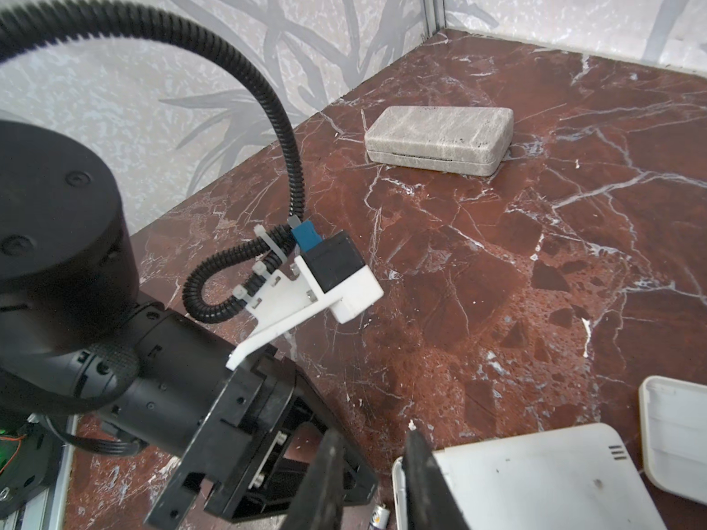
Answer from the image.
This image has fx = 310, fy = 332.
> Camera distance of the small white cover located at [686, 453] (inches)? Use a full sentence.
In this image, the depth of the small white cover located at [686, 453] is roughly 6.3 in.
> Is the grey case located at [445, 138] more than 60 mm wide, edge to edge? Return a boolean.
True
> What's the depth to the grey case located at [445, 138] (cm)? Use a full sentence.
The grey case located at [445, 138] appears at a camera distance of 32.2 cm.
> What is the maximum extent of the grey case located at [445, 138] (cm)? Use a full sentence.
The span of the grey case located at [445, 138] along its longest direction is 16.5 cm.
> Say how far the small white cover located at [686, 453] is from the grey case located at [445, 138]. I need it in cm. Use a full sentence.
Measured in 3D, the distance from the small white cover located at [686, 453] to the grey case located at [445, 138] is 28.6 cm.
